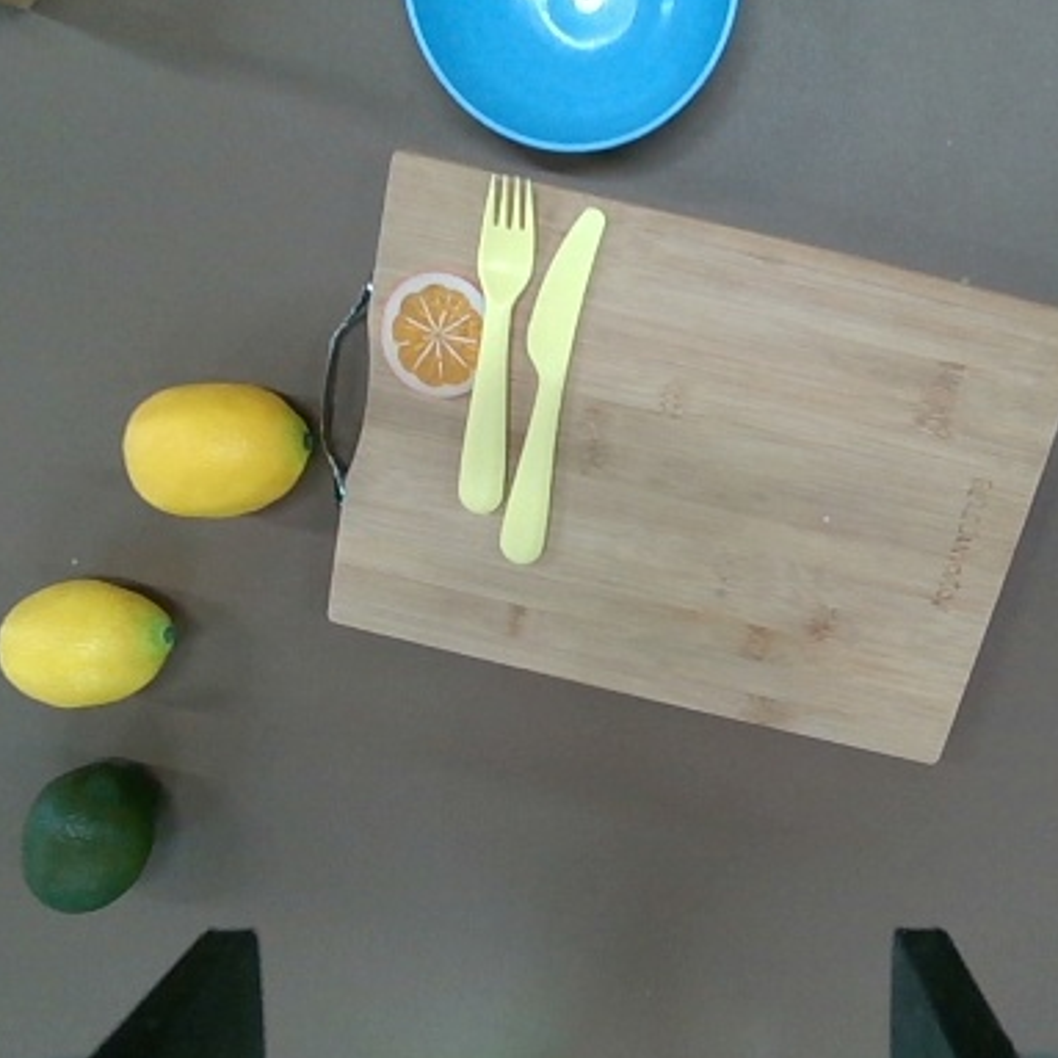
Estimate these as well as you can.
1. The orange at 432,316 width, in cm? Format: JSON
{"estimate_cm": 4.6}
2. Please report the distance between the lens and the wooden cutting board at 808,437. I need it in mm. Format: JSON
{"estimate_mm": 511}
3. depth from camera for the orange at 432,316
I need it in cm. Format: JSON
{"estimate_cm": 50.0}
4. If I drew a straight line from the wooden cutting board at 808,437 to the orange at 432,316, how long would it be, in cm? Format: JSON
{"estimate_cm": 18.6}
